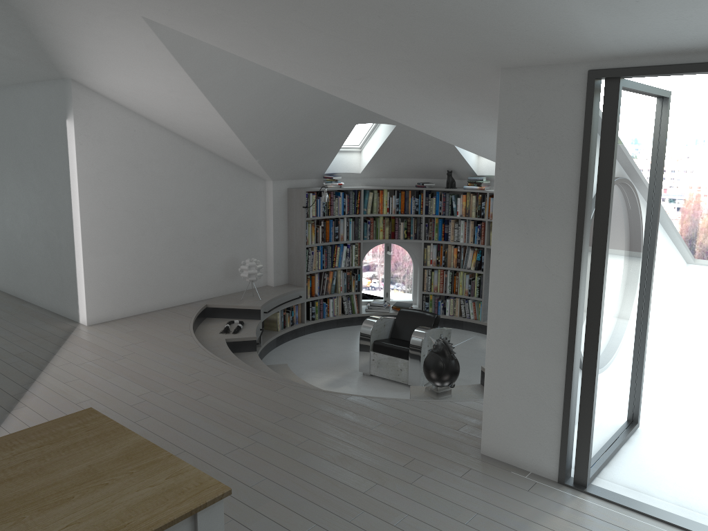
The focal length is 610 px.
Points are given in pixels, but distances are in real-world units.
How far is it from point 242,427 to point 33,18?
3621 millimetres

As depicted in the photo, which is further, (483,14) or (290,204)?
(290,204)

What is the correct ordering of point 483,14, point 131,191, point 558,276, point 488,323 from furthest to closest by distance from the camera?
point 131,191 → point 488,323 → point 558,276 → point 483,14

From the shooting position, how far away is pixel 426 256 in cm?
907

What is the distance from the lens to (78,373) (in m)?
5.34

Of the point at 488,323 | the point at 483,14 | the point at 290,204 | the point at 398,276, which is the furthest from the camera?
the point at 398,276

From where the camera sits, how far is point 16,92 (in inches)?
280

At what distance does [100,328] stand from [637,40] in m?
5.77

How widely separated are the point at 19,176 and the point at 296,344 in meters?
3.99

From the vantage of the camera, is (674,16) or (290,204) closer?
(674,16)

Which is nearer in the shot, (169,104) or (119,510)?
(119,510)

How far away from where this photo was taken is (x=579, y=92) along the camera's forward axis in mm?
3339

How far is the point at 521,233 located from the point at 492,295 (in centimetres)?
44

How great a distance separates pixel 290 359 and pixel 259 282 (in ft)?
4.43

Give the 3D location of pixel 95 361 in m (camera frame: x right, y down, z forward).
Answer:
(-2.37, 1.05, 5.62)

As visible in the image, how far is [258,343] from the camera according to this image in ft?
23.0

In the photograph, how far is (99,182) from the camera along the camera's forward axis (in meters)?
6.59

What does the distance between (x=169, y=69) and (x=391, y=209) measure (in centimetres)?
446

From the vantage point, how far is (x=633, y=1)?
272 cm

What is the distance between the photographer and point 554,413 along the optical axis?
3.66 metres

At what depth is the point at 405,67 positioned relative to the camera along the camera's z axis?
13.0 feet

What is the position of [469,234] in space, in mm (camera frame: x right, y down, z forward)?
(1669, -178, 8834)

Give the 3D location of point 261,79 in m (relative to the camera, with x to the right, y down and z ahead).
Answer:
(-0.87, -1.57, 5.77)
